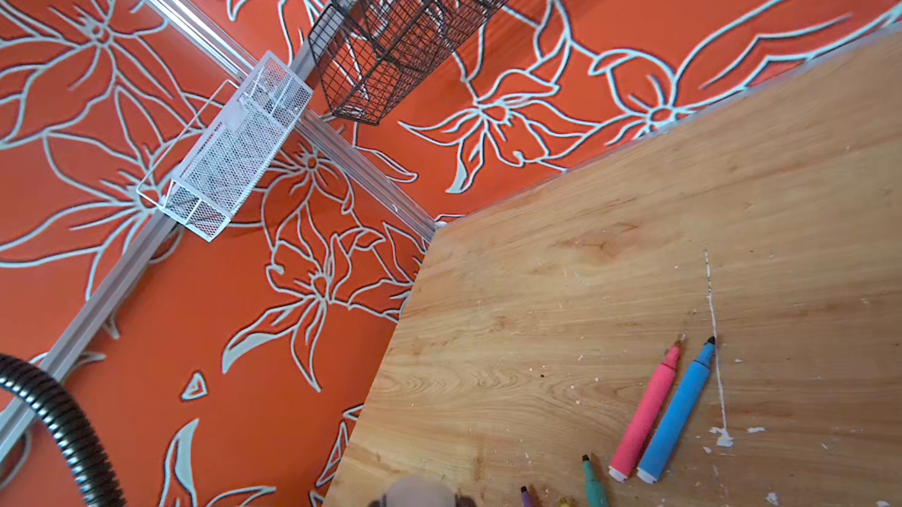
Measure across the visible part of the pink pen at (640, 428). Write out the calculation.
Real span ≈ 12.1 cm
Edges: (616, 479), (680, 345)
Span in the image = √((680 - 616)² + (479 - 345)²) = 148 px
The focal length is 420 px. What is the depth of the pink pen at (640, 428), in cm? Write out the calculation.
Distance = focal length · real span / span in the image = 420 · 12.1 / 148 = 34.3 cm
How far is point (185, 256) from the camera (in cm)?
66.7
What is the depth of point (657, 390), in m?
0.353
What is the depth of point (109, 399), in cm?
58.4
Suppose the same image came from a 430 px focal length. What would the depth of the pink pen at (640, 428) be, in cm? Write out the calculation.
Distance = focal length · real span / span in the image = 430 · 12.1 / 148 = 35.2 cm
